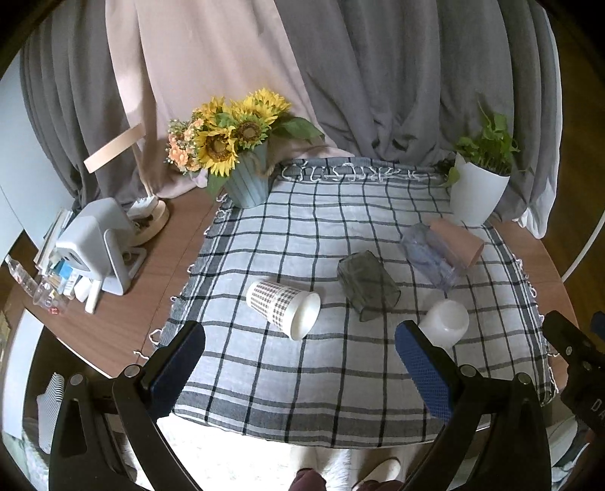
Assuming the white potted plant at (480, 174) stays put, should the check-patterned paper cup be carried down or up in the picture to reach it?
up

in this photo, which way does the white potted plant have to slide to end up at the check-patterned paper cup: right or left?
left

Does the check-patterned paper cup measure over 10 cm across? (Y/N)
N

